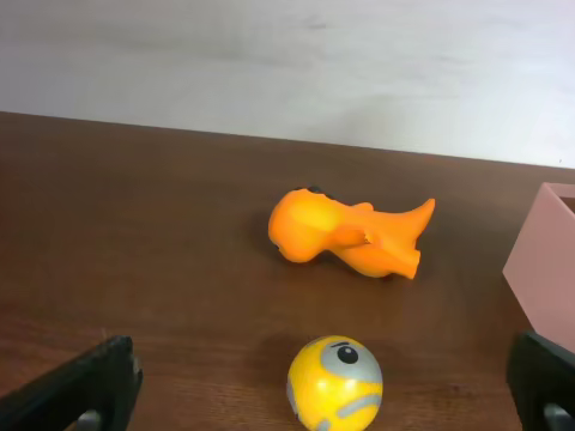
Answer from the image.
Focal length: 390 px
Q: Give me the range from the camera to the point at (209,383).
A: 27 cm
Q: Quick one: depth of the point at (256,35)?
A: 55 cm
Q: Determine whether the point at (388,199) is positioned farther from the camera than the point at (5,18). Return a boolean.
A: False
Q: What's the distance from my viewpoint to the point at (554,350)?
A: 7 cm
Q: How far is the point at (468,238) located from the point at (256,35)?
A: 39 cm
Q: Of the point at (468,238) and the point at (404,218), is the latter farther from the camera? Return a boolean.
A: False
